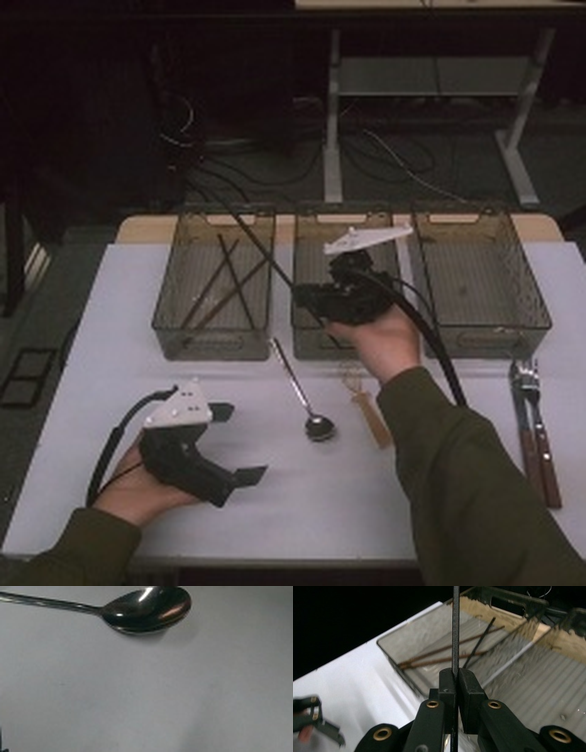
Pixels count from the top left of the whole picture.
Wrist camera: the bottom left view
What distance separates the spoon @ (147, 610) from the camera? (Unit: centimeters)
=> 17.4 centimeters
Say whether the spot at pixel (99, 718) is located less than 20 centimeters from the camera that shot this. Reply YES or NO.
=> YES
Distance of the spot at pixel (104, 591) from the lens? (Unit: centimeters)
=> 20.2 centimeters
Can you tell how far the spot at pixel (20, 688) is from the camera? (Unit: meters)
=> 0.146 meters
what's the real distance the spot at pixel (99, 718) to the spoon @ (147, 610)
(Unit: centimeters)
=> 6.5 centimeters
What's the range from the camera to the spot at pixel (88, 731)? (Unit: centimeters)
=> 14.0 centimeters
